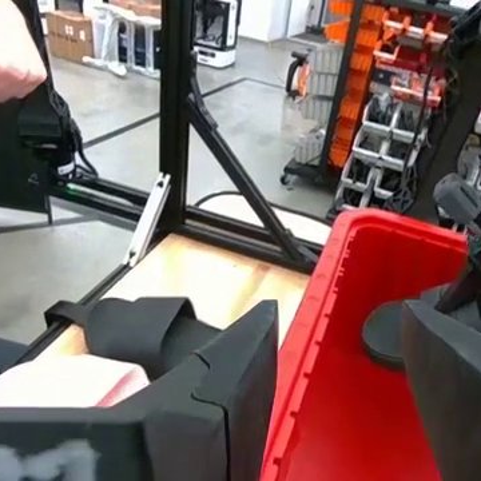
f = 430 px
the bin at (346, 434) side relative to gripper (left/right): right
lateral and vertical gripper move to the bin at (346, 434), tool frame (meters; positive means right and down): 0.041, 0.297
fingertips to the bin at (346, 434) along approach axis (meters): 0.261
